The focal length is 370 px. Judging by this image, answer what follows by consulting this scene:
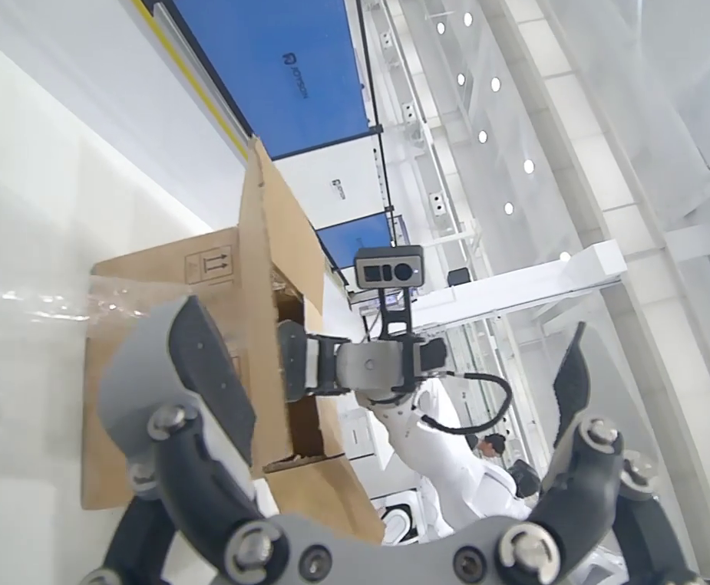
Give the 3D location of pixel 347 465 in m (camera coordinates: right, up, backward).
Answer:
(-0.011, -0.251, -0.521)

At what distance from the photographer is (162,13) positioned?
7.171ft

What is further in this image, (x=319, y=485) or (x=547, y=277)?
(x=547, y=277)

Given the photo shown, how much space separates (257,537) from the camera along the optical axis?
5.8 centimetres

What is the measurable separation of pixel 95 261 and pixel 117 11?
2041mm

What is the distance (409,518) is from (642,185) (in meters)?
6.43

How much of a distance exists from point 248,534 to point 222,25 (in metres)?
2.86

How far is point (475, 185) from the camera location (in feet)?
24.41

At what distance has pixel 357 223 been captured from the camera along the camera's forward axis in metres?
4.75

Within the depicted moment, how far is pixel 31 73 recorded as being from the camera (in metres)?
1.20

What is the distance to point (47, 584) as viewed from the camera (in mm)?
263

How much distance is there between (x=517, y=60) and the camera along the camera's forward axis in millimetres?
6438

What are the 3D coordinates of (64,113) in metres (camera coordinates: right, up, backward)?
(-0.312, 0.192, -0.412)

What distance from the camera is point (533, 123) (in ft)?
20.86

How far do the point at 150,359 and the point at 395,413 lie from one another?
0.35 metres

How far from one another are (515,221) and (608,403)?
26.255 feet

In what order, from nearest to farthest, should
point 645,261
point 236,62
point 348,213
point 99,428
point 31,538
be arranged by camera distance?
point 31,538 → point 99,428 → point 236,62 → point 348,213 → point 645,261

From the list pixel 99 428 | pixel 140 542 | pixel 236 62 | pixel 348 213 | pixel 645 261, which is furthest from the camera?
pixel 645 261

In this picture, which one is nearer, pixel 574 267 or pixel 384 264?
pixel 384 264

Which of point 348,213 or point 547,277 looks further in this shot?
point 547,277

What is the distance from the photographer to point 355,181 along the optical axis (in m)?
3.92

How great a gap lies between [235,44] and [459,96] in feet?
20.88

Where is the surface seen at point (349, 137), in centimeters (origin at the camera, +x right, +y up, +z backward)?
(-4.4, 139.7, -335.5)
